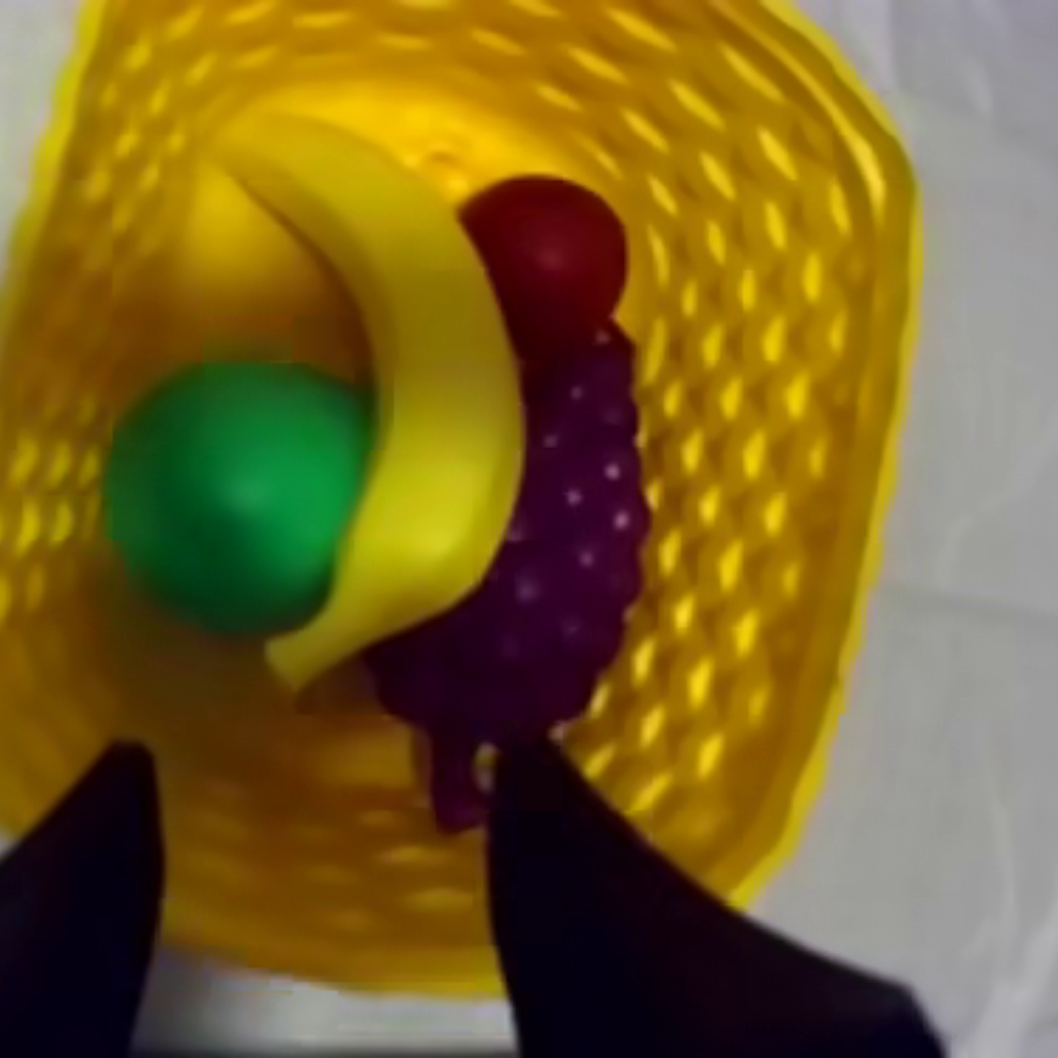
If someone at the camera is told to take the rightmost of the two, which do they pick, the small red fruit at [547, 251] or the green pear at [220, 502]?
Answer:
the small red fruit
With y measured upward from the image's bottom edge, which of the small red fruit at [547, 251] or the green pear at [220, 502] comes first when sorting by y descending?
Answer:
the small red fruit
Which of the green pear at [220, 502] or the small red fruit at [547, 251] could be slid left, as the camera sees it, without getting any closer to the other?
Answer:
the green pear
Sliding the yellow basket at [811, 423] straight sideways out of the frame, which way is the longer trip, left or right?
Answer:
left
